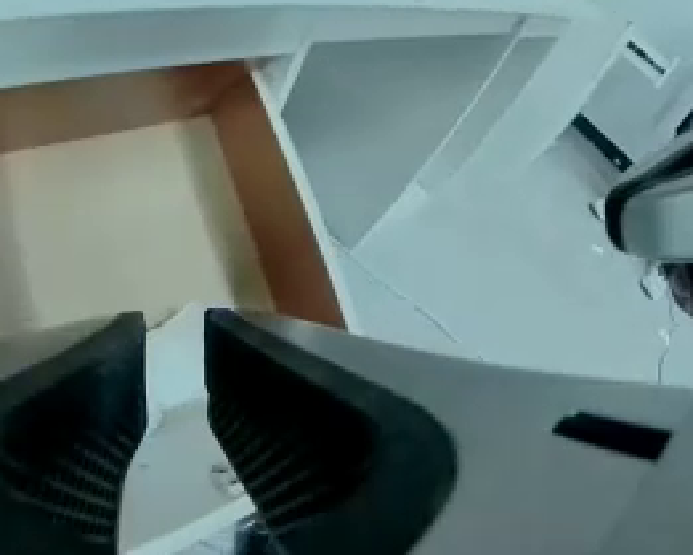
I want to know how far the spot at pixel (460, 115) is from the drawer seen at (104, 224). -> Looks like 0.683 m.
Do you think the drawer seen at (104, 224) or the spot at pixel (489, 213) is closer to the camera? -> Should be the drawer seen at (104, 224).
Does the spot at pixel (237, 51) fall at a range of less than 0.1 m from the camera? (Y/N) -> N.
